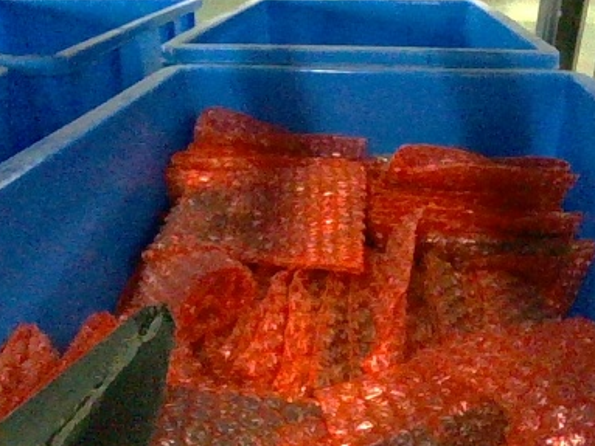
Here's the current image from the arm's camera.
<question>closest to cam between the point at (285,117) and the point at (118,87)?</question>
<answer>For the point at (285,117) versus the point at (118,87), closer to the camera is the point at (285,117).</answer>
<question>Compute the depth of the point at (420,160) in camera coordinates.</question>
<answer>The point at (420,160) is at a depth of 42.7 centimetres.</answer>
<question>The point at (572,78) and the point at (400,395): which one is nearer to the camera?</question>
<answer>Between the point at (400,395) and the point at (572,78), the nearer to the camera turns out to be the point at (400,395).</answer>
